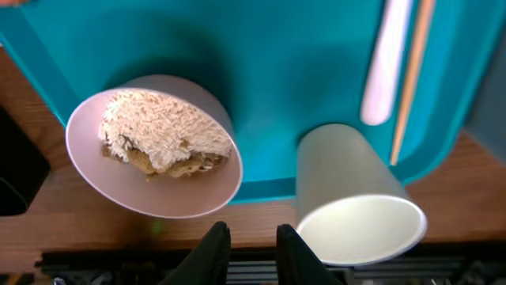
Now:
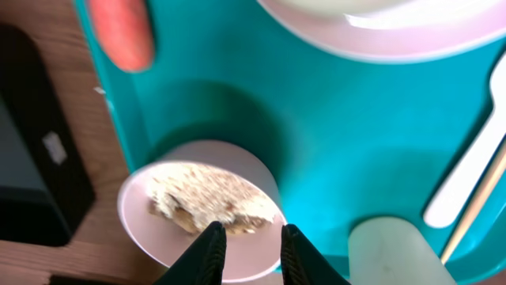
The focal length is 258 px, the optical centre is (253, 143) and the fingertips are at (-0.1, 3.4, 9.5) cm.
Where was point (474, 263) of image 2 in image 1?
[420, 157]
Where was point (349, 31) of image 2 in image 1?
out of view
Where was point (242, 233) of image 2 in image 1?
[199, 169]
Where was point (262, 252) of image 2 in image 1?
[221, 187]
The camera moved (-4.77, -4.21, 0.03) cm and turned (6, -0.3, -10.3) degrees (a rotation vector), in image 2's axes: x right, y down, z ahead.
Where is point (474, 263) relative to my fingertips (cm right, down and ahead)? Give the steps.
Same point in image 1: (420, 157)
Lens distortion: small
Corrected for the turn = (420, 157) rotated by (-6, 0.3, 10.3) degrees = (417, 215)
Parallax in x = 417 - 474 = -57 px
Pixels from centre = 417 - 253 = 164 px
Depth = (focal length * move right - pixels from centre * move ahead) / parallax = (258 * (-4.77) - 164 * 0.03) / (-57) = (-1230.66 - 4.92) / (-57) = -1235.58 / (-57) = 21.7 cm
Right of the camera: about 18.8 cm
Down from the camera: about 10.2 cm
From the fingertips = (right, down, depth) - fingertips = (18.8, 10.2, 21.7) - (-0.1, 3.4, 9.5) = (18.9, 6.8, 12.2) cm
Between the fingers? no
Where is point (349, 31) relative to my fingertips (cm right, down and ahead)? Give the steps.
Same point in image 1: out of view, so can't triangulate
Depth: about 12.8 cm
Right of the camera = (x - centre x) * depth / focal length = (349 - 253) * 12.8 / 258 = 4.8 cm
Down from the camera = (y - centre y) * depth / focal length = (31 - 143) * 12.8 / 258 = -5.6 cm
From the fingertips = (right, down, depth) - fingertips = (4.8, -5.6, 12.8) - (-0.1, 3.4, 9.5) = (4.9, -9.0, 3.3) cm
Between the fingers? no
